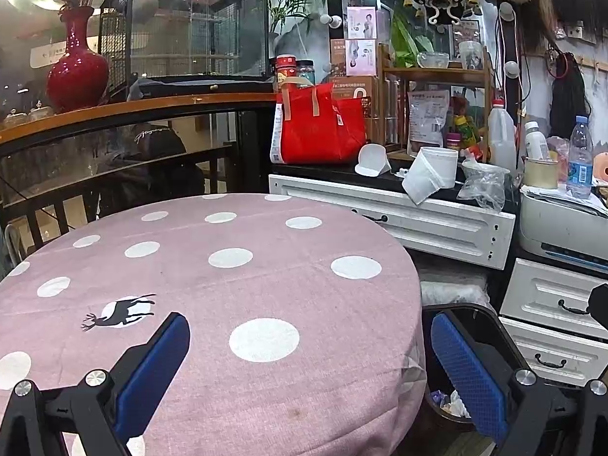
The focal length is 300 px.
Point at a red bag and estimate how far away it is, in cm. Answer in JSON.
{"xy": [315, 127], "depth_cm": 91.7}
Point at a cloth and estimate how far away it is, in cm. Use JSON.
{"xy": [298, 386], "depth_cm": 23.5}
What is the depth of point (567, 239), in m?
0.515
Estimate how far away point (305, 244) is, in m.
0.506
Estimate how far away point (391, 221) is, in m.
0.817
